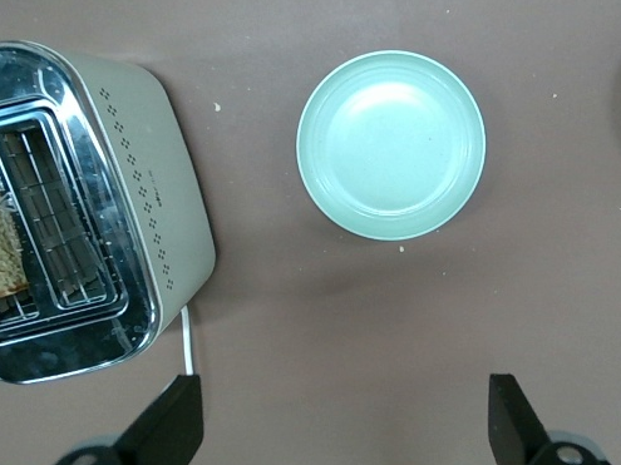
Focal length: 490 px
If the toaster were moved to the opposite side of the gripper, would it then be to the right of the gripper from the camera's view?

yes

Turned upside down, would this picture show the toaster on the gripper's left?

no

